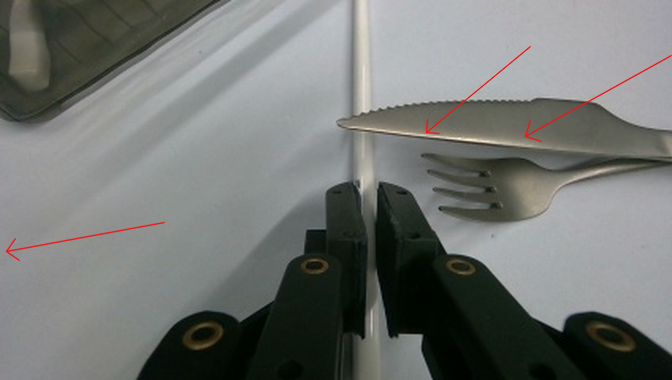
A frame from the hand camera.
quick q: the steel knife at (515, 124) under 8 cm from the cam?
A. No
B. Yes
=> A
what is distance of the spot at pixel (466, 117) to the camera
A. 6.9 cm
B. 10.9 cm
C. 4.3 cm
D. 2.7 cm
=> B
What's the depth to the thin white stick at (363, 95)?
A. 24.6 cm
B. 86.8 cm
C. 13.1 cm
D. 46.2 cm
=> C
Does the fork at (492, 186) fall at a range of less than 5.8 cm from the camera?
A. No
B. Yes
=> A
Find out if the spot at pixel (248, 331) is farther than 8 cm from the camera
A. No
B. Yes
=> A
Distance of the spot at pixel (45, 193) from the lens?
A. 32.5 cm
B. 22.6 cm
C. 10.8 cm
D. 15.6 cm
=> C
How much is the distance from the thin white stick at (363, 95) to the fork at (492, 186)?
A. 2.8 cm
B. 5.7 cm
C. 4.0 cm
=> B
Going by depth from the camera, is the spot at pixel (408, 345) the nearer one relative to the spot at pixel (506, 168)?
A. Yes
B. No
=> A
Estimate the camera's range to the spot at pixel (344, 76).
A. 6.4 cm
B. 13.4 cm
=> B
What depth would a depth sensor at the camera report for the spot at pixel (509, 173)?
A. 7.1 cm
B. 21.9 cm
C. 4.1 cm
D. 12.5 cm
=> D
